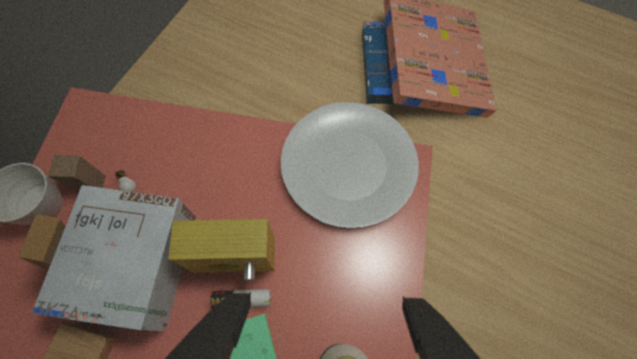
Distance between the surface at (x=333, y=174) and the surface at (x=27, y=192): 0.382 m
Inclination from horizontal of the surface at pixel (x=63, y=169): 0 degrees
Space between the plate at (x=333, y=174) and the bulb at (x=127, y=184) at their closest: 0.182 m
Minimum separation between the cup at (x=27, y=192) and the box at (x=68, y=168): 0.005 m
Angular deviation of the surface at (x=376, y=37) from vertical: 90 degrees
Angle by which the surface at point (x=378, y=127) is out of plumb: 73 degrees
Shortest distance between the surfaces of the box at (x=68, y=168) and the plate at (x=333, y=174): 0.226 m
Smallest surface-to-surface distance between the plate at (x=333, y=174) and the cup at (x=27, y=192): 0.265 m
